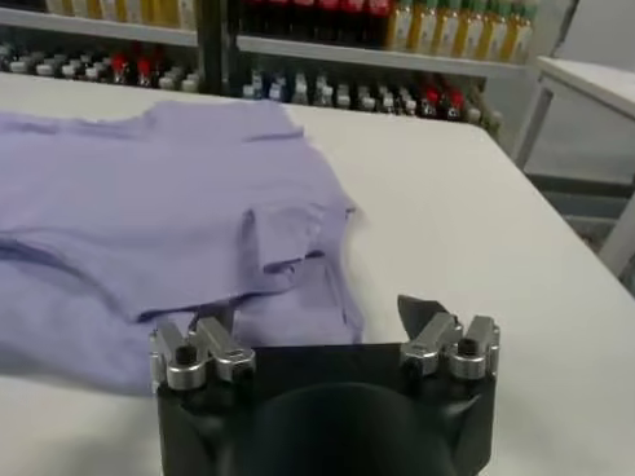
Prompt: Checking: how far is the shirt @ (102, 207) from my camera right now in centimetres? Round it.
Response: approx. 33 cm

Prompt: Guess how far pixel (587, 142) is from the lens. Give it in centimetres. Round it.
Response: approx. 213 cm

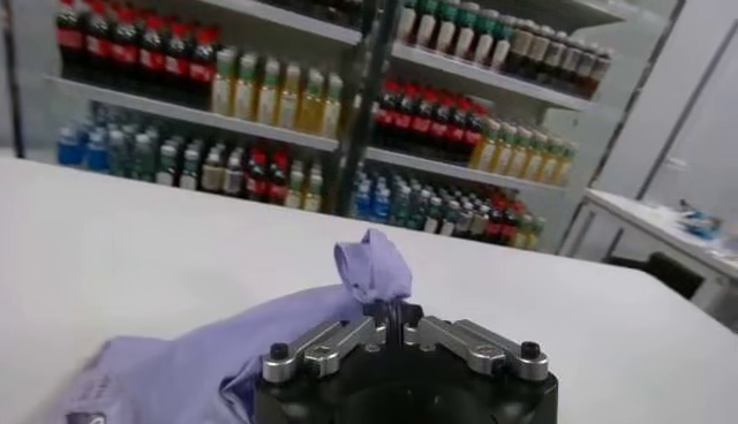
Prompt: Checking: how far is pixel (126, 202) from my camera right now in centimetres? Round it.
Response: approx. 46 cm

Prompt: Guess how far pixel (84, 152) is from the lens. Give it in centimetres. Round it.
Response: approx. 122 cm

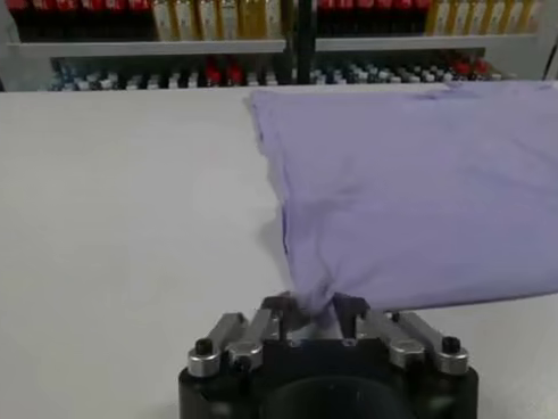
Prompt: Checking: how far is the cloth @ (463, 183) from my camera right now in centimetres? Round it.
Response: approx. 36 cm

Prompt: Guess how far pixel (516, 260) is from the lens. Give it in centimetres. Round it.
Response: approx. 27 cm

